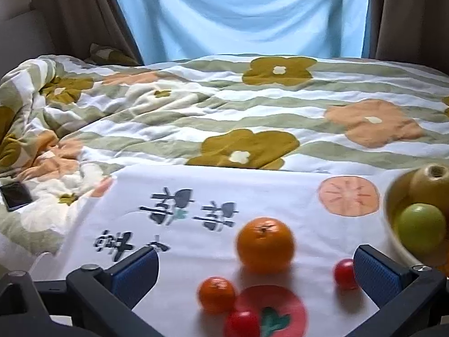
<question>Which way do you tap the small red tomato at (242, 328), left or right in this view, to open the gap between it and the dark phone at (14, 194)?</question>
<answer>Right.</answer>
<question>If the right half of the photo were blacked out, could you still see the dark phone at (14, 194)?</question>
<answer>Yes.</answer>
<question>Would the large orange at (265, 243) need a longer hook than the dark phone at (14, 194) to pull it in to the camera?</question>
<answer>No.</answer>
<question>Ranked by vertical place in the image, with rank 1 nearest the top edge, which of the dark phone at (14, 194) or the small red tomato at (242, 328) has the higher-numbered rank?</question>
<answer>The small red tomato.</answer>
